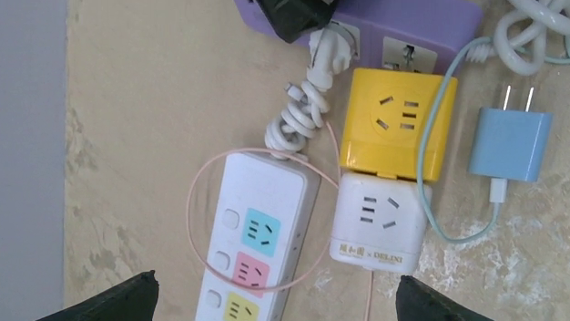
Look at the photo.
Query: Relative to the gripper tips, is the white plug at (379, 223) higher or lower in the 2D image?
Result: In the 2D image, the white plug at (379, 223) appears higher than the gripper tips.
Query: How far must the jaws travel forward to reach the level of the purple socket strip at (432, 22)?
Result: About 14.6 centimeters, forward only.
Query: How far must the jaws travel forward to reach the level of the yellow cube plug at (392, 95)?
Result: About 12.0 centimeters, forward only.
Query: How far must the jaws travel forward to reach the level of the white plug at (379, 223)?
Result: About 7.9 centimeters, forward only.
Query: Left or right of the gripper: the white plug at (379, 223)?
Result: Right, I think.
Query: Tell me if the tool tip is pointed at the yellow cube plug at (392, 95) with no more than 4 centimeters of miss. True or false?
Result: False
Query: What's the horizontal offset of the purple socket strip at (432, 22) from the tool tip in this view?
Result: Close to 8.4 centimeters right.
